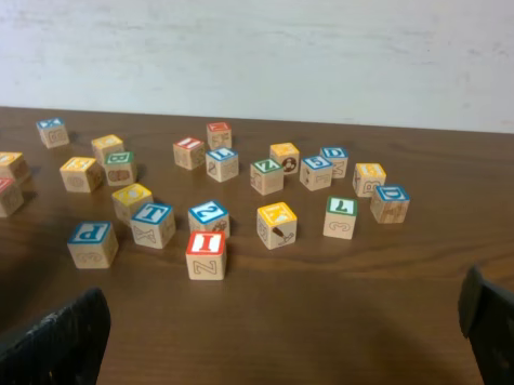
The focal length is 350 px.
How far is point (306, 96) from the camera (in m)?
0.589
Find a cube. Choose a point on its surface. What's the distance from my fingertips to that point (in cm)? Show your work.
Where the fingertips would meet: pixel (279, 317), depth: about 9.5 cm
Cube: pixel (92, 243), depth: about 29.3 cm
Ahead = object depth - fingertip depth = 29.3 - 9.5 = 19.8 cm
Right of the fingertips: about -15.7 cm
Down from the fingertips: about 1.2 cm
Distance = sqrt(ahead^2 + right^2 + down^2) = sqrt(19.8^2 + (-15.7)^2 + 1.2^2) = 25.3 cm
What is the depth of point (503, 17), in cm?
51.4
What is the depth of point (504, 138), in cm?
58.5
